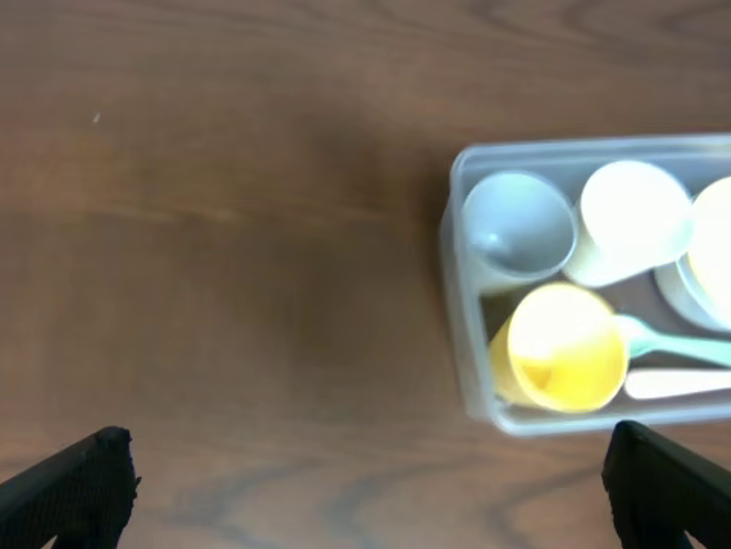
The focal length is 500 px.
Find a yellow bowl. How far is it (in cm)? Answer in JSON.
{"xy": [558, 351], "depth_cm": 33.7}
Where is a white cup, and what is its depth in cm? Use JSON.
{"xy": [635, 200], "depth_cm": 33.7}
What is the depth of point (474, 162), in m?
0.330
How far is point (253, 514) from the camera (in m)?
0.341
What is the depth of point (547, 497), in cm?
35.6
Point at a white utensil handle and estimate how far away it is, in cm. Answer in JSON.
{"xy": [652, 383], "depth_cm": 38.4}
